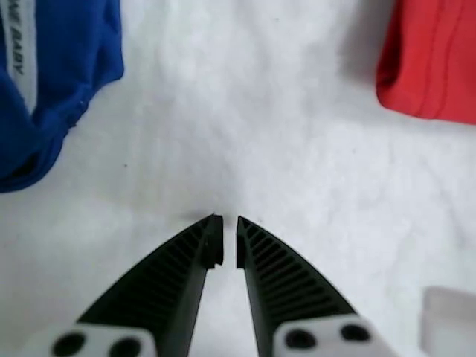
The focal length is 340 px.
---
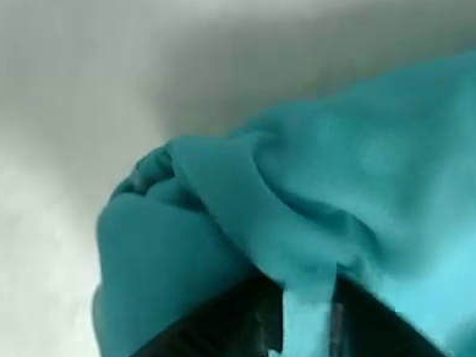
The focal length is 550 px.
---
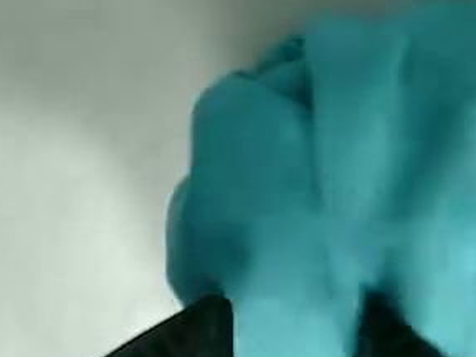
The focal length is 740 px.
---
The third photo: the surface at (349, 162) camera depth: 12.3 cm.
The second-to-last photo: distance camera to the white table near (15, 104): 14.6 cm.
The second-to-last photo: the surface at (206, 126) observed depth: 14.0 cm.
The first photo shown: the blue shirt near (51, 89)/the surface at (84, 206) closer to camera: The blue shirt near (51, 89).
